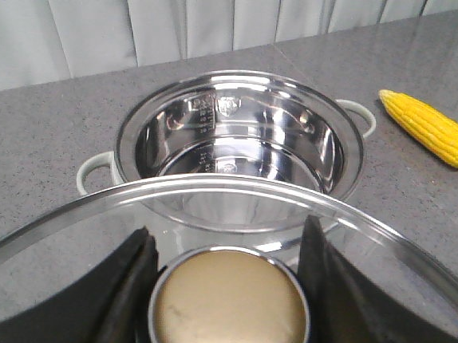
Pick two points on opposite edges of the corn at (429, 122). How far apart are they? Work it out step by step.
Actual size ≈ 4.9 cm
Endpoints: (418, 140), (438, 111)
Apparent size = √((438 − 418)² + (140 − 111)²) = 35 px
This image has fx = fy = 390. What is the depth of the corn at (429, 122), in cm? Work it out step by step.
Depth = focal length × actual size ÷ apparent size = 390 × 4.9 ÷ 35 = 54.6 cm
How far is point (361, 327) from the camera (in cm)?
7.8
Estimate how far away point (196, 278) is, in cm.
10.0
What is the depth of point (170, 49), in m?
0.725
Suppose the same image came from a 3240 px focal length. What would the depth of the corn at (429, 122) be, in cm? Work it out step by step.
Depth = focal length × actual size ÷ apparent size = 3240 × 4.9 ÷ 35 = 453.6 cm
